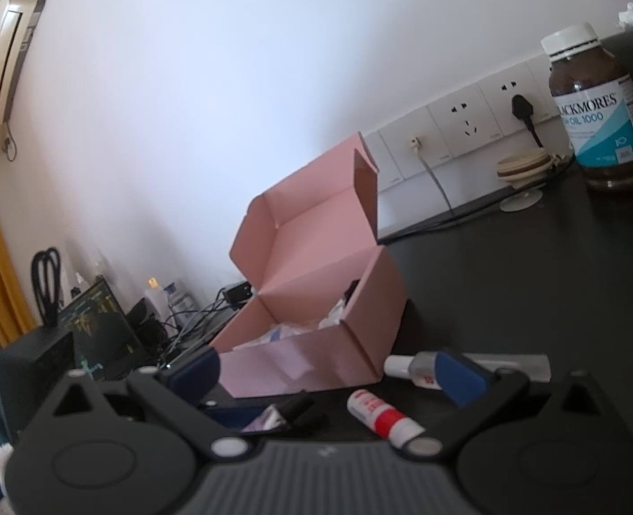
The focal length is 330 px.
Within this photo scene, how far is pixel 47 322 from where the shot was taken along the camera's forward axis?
0.197 metres

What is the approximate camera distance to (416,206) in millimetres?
506

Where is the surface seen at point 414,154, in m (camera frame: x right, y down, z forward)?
(0.148, -0.156, 0.470)

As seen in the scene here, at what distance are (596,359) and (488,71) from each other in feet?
1.374

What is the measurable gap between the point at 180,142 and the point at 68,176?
646 millimetres

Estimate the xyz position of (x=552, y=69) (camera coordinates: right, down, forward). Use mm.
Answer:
(239, -197, 233)

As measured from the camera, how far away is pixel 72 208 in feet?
3.216

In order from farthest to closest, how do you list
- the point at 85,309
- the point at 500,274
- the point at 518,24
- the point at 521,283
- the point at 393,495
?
the point at 85,309, the point at 518,24, the point at 500,274, the point at 521,283, the point at 393,495

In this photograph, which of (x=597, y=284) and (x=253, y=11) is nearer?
(x=597, y=284)

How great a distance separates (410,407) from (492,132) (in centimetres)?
40.4

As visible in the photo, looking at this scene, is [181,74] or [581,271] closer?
[581,271]

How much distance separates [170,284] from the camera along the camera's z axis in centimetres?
82.6

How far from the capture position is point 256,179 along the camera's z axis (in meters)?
0.616

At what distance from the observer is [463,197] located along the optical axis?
0.466 m

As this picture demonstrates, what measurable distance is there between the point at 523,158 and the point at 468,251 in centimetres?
17.8

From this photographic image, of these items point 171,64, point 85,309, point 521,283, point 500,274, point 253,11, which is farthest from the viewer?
point 85,309

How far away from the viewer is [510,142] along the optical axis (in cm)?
39.8

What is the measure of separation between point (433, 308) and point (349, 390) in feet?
0.335

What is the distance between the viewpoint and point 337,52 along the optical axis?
17.79 inches

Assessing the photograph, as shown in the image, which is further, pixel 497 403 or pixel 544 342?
pixel 544 342

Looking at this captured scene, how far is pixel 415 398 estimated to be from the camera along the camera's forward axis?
18.6 centimetres

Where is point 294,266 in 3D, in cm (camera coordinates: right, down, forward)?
(-2.4, 1.0, 36.5)

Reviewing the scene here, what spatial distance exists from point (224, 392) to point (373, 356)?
198 millimetres
